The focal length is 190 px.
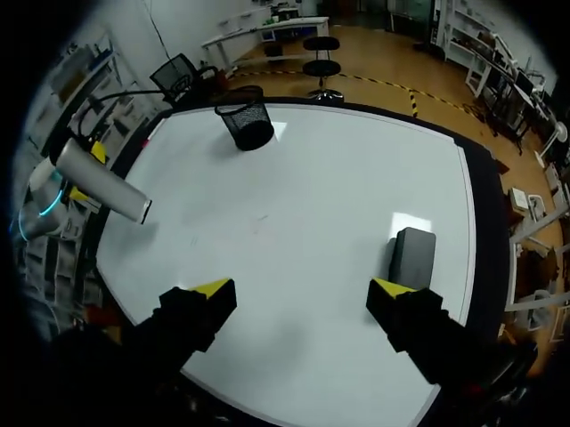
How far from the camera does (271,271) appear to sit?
0.242 m

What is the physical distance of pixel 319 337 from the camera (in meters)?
0.198

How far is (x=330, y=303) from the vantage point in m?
0.214

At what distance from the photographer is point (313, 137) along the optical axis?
325 millimetres

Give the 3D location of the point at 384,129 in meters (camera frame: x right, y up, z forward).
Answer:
(0.167, 0.164, 0.311)

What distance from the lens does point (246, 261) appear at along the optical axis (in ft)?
0.829

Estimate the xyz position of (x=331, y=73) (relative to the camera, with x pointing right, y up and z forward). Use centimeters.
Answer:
(27.1, 113.3, 118.8)

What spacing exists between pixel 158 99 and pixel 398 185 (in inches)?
86.53

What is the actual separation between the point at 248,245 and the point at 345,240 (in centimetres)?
13.5

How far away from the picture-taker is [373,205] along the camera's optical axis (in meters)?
0.257

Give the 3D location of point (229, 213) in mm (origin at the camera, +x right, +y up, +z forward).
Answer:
(-111, 1, 289)

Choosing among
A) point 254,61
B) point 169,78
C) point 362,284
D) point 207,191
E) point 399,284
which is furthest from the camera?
point 254,61

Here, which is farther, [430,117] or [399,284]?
[430,117]

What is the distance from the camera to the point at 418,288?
16.8cm

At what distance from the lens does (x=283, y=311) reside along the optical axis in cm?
21.8

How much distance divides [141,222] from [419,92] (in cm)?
248.4

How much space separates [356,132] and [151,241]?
45.9 centimetres

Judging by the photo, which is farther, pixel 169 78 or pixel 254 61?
pixel 254 61

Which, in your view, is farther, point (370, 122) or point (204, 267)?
point (370, 122)

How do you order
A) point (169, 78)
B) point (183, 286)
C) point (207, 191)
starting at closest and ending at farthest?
point (183, 286) → point (207, 191) → point (169, 78)

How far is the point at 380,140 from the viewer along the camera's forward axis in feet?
0.991

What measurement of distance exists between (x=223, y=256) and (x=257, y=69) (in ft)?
9.485

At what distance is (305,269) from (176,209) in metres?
0.272
